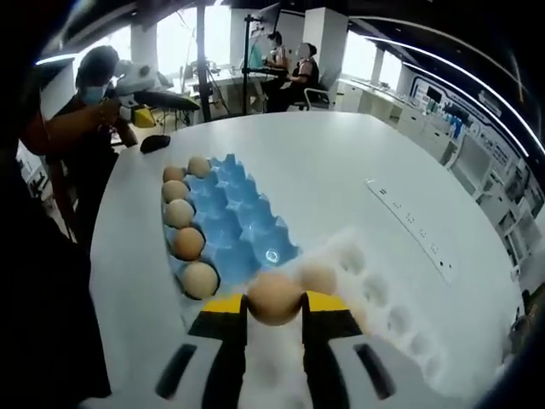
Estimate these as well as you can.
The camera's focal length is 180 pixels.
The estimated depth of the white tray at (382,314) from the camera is 0.15m.
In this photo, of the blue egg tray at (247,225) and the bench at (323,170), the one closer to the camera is the blue egg tray.
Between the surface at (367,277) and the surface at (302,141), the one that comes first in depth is the surface at (367,277).
